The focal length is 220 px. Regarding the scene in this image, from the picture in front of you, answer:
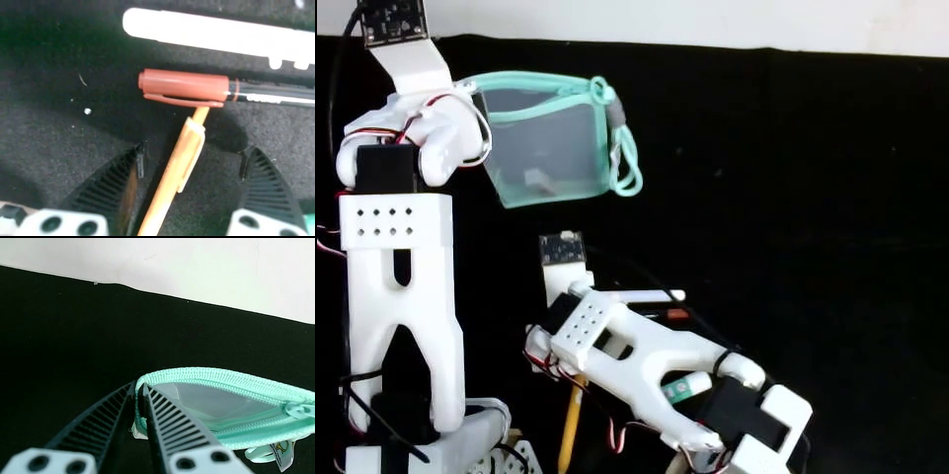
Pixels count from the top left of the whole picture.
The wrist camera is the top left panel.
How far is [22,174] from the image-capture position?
14.4cm

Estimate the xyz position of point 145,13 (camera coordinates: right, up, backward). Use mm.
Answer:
(-8, 46, -99)

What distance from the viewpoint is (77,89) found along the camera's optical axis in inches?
4.73

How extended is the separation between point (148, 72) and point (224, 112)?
0.05m

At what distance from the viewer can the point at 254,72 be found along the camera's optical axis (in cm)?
11.2

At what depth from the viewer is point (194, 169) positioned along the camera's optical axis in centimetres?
13.6

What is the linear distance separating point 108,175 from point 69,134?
4.5cm

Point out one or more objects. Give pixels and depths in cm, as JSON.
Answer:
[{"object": "orange pen", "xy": [170, 182], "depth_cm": 12.8}]

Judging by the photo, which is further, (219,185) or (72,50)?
(219,185)

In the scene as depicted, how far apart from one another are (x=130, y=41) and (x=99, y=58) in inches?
0.71

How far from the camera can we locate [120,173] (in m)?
0.10

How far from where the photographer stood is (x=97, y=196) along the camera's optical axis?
0.09 metres

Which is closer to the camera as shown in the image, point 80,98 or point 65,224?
point 65,224

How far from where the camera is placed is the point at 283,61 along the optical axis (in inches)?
4.29

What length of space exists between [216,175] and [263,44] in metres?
0.08

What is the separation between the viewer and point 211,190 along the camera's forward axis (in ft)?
0.46

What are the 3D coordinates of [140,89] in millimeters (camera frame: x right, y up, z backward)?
(-12, 15, -118)
